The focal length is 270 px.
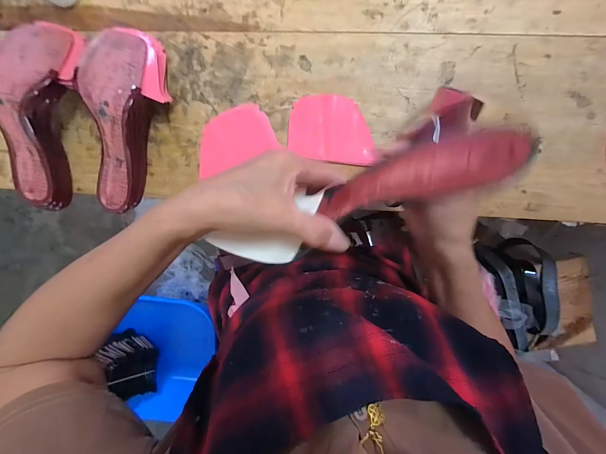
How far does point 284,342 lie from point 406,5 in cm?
44.3

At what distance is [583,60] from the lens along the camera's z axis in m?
0.357

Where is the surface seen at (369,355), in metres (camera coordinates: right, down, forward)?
(0.051, 0.099, 0.209)

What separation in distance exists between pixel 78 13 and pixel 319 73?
36.3 cm

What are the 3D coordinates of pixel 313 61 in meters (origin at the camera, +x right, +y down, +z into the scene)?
(0.015, -0.232, 0.378)

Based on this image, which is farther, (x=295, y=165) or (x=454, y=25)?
(x=454, y=25)

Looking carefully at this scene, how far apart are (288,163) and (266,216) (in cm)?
4.7

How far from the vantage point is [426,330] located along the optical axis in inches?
9.31

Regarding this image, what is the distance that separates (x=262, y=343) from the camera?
0.745ft

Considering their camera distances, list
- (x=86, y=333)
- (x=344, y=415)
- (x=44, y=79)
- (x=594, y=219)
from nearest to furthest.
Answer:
(x=344, y=415), (x=86, y=333), (x=44, y=79), (x=594, y=219)

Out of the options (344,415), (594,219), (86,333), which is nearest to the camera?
(344,415)

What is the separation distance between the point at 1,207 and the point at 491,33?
1654 mm

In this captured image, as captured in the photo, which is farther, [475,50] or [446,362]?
[475,50]

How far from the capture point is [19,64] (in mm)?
341

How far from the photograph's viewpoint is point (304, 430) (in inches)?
7.11

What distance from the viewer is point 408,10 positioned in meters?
0.362

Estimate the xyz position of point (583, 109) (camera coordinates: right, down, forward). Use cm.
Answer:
(37.3, -15.6, 36.1)

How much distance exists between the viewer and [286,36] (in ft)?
1.237

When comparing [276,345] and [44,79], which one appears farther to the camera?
[44,79]

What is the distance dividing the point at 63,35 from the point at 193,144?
218 millimetres

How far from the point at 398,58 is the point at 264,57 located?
0.185m

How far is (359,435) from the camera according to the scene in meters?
0.192

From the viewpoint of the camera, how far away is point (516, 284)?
1.882ft
